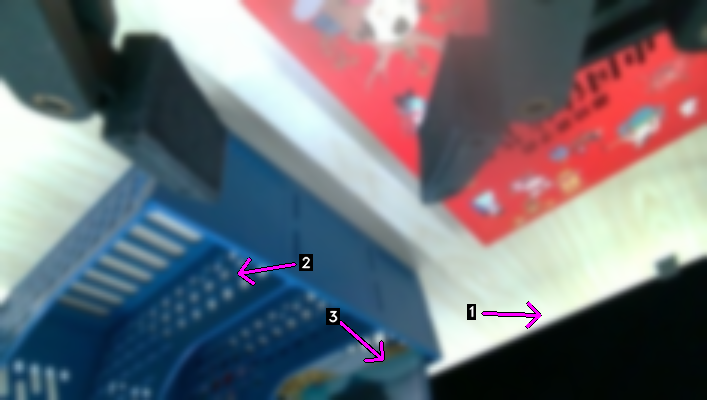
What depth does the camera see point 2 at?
~25.0 cm

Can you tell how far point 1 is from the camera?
~46.4 cm

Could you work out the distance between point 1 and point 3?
~26.3 cm

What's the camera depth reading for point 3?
~31.2 cm

